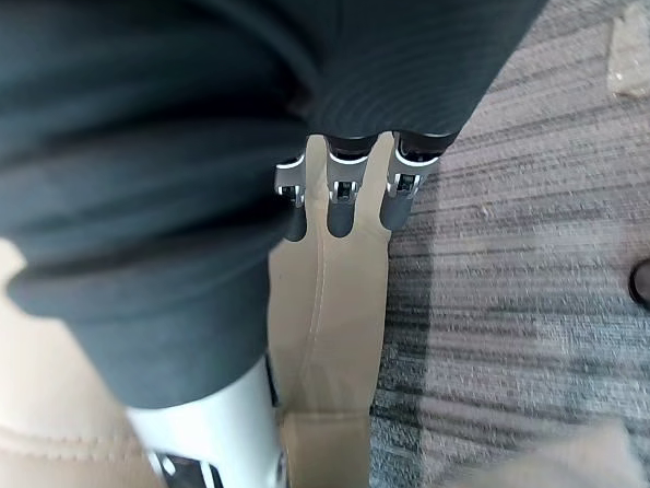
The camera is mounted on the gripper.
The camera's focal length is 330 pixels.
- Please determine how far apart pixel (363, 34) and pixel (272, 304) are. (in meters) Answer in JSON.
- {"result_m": 0.198}
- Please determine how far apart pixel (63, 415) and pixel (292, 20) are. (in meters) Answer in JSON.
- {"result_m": 0.180}
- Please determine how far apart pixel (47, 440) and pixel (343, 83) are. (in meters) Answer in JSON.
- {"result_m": 0.186}
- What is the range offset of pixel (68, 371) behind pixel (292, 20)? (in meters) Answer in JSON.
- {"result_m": 0.093}
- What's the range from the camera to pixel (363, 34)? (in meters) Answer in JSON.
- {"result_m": 0.057}
